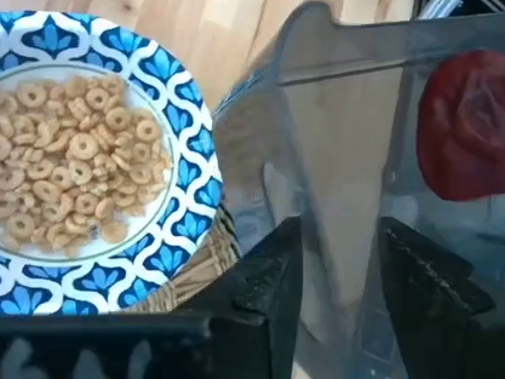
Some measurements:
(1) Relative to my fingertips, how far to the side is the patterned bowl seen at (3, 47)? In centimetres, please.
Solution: 17.9 cm to the left.
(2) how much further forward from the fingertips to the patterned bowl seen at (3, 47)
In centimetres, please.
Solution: 12.7 cm more.
